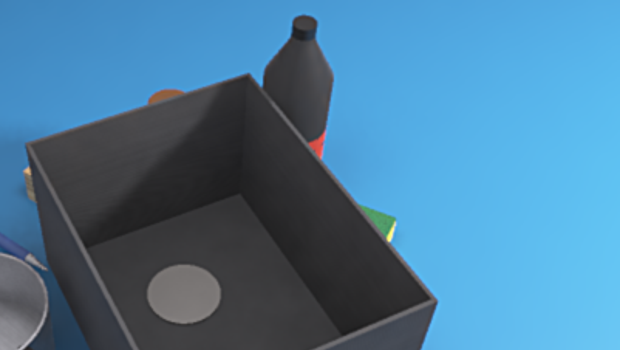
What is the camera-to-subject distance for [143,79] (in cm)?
145.0

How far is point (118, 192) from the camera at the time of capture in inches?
45.13

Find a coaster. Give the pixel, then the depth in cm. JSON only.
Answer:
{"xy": [184, 295], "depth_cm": 114.3}

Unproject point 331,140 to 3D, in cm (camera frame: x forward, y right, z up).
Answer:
(139.0, 3.1, 5.3)

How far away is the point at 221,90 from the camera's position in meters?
1.126

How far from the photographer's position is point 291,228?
1.164 meters

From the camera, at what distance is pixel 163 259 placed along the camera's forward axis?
118.6cm

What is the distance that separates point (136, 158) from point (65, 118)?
301 millimetres

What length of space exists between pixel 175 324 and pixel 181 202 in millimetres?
192

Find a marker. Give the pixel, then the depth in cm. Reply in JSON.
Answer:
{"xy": [6, 243], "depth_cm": 115.9}

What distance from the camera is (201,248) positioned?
1.207 meters

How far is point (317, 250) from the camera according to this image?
1.114m

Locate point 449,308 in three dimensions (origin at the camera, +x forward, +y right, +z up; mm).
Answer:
(1184, 179, -175)

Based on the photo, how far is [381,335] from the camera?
89.8 cm
